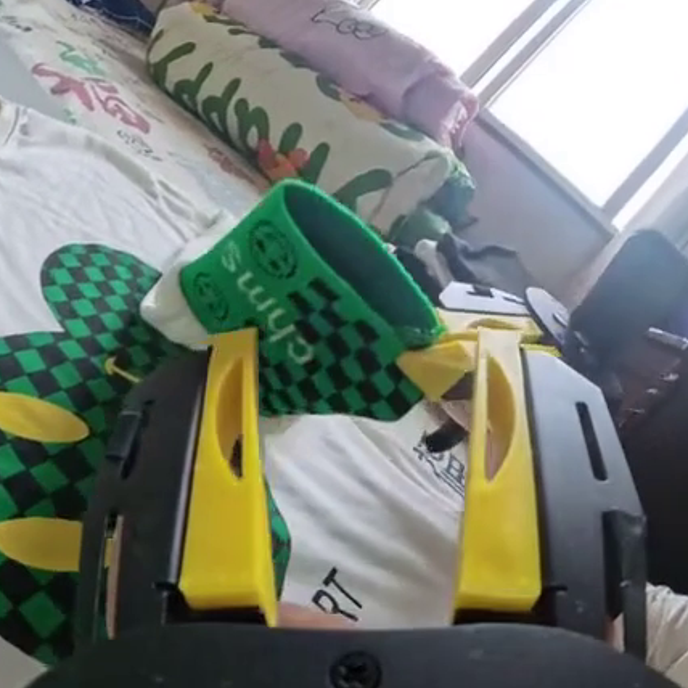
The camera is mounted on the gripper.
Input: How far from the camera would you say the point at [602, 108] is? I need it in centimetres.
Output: 169.6 cm
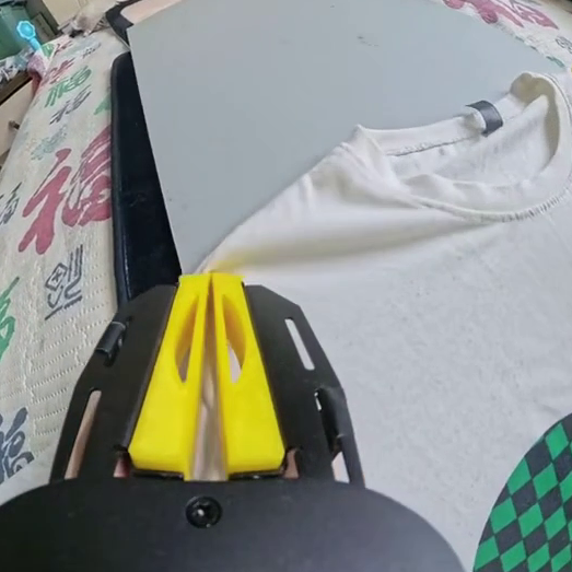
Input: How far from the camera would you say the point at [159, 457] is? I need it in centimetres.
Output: 5.8 cm
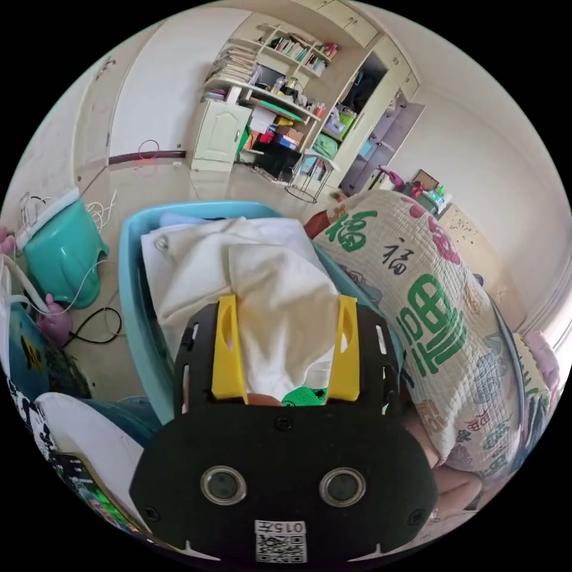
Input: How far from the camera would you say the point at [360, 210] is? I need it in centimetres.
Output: 30.2 cm
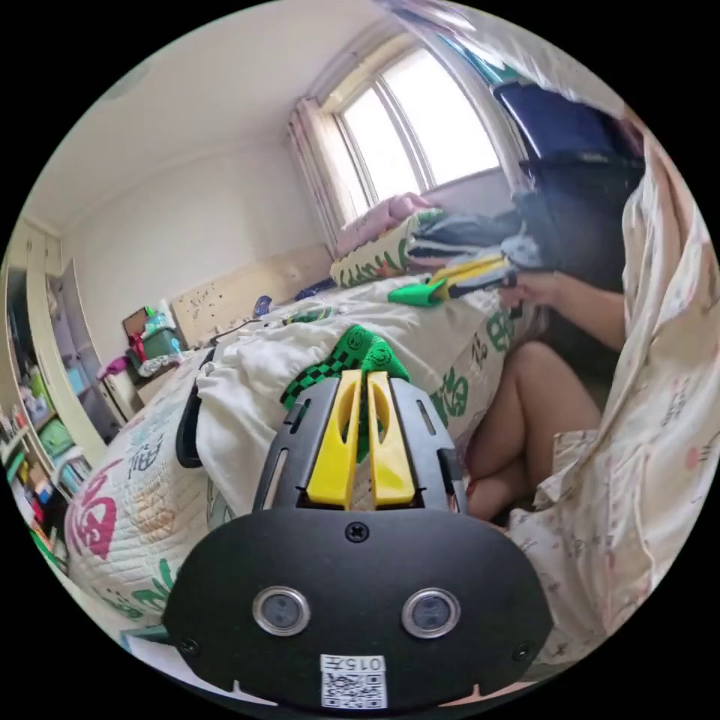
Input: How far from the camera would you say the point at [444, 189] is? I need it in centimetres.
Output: 130.1 cm
